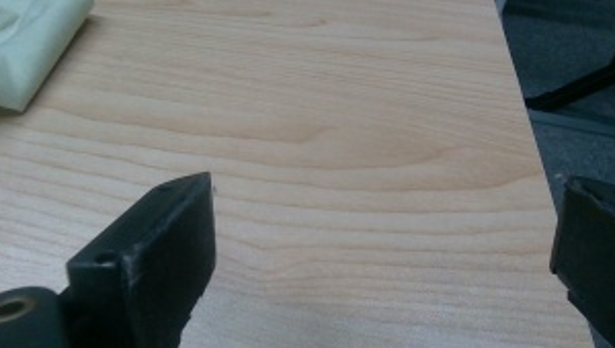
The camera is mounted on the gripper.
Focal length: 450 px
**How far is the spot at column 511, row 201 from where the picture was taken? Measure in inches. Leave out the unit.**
6.6

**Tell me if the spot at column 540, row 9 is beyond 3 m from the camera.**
No.

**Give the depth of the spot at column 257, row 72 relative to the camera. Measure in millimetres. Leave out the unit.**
220

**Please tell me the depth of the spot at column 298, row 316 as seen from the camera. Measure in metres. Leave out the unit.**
0.130

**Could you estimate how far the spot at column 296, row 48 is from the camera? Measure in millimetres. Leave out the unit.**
240

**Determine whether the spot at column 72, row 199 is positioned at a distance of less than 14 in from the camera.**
Yes.

